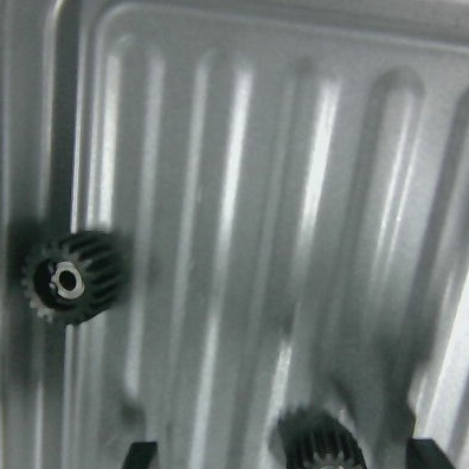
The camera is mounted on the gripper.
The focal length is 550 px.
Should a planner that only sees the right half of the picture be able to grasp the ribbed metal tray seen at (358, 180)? yes
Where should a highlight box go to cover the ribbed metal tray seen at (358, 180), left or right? right
